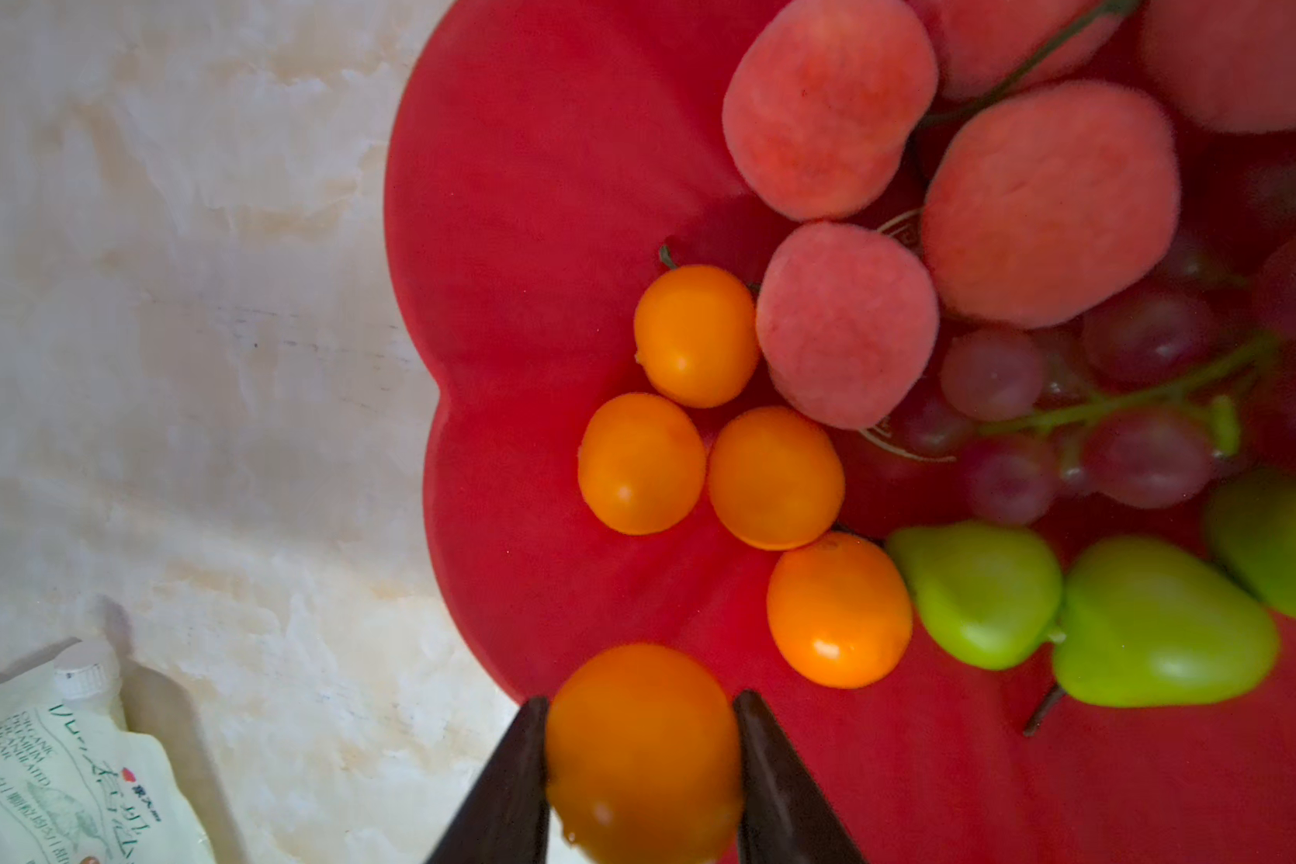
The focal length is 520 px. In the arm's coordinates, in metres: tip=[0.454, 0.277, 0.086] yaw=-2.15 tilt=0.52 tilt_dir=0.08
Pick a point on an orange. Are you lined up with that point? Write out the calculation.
Orange: pixel (643, 732)
Spot straight below the gripper: (637, 722)
Error right in the picture ≈ 0.006 m
Error up in the picture ≈ 0.009 m
Picture right, in the arm's axes = (cos(yaw), sin(yaw)) = (cos(-2.15), sin(-2.15)) = (-0.547, -0.837)
Picture up, in the arm's axes = (-sin(yaw), cos(yaw)) = (0.837, -0.547)
Move = error right × picture right + error up × picture up = 0.006 × (-0.547, -0.837) + 0.009 × (0.837, -0.547) = (0.004, -0.010) m
Target = tip + move = (0.454, 0.277) + (0.004, -0.010) = (0.458, 0.267) m
Length of the move = √(0.004² + (-0.010)²) = 0.011 m
Lined up (within 0.02 m)? 0.011 < 0.02, so yes
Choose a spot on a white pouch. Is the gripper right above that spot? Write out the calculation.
White pouch: pixel (59, 823)
Spot straight below the gripper: (637, 722)
Error right in the picture ≈ -0.340 m
Error up in the picture ≈ -0.156 m
Picture right, in the arm's axes = (cos(yaw), sin(yaw)) = (cos(-2.15), sin(-2.15)) = (-0.547, -0.837)
Picture up, in the arm's axes = (-sin(yaw), cos(yaw)) = (0.837, -0.547)
Move = error right × picture right + error up × picture up = -0.340 × (-0.547, -0.837) + (-0.156) × (0.837, -0.547) = (0.055, 0.370) m
Target = tip + move = (0.454, 0.277) + (0.055, 0.370) = (0.509, 0.647) m
Length of the move = √(0.055² + 0.370²) = 0.374 m
Lined up (within 0.02 m)? 0.374 ≥ 0.02, so no
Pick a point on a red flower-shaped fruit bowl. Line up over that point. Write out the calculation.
Red flower-shaped fruit bowl: pixel (556, 157)
Spot straight below the gripper: (637, 722)
Error right in the picture ≈ -0.031 m
Error up in the picture ≈ 0.108 m
Picture right, in the arm's axes = (cos(yaw), sin(yaw)) = (cos(-2.15), sin(-2.15)) = (-0.547, -0.837)
Picture up, in the arm's axes = (-sin(yaw), cos(yaw)) = (0.837, -0.547)
Move = error right × picture right + error up × picture up = -0.031 × (-0.547, -0.837) + 0.108 × (0.837, -0.547) = (0.107, -0.033) m
Target = tip + move = (0.454, 0.277) + (0.107, -0.033) = (0.561, 0.244) m
Length of the move = √(0.107² + (-0.033)²) = 0.112 m
Lined up already (within 0.02 m)? 0.112 ≥ 0.02, so no
